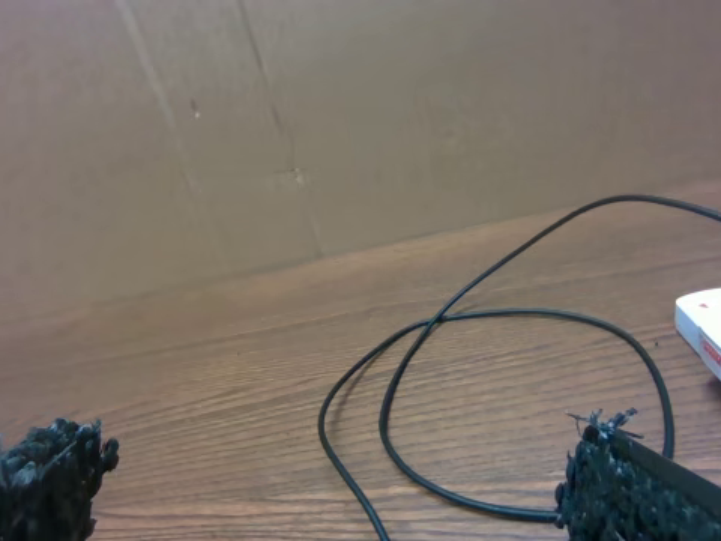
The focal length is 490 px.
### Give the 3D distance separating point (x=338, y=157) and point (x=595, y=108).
Around 29.5 centimeters.

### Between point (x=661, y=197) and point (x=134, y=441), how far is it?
Around 58.0 centimeters.

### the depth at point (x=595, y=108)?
Around 54.6 centimeters.

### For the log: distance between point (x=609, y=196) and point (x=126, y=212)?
Around 62.5 centimeters.

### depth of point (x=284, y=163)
Around 61.1 centimeters.

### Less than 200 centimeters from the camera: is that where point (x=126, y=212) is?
Yes.

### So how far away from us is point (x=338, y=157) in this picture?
Around 60.1 centimeters.

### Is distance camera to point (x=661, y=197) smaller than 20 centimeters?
No.

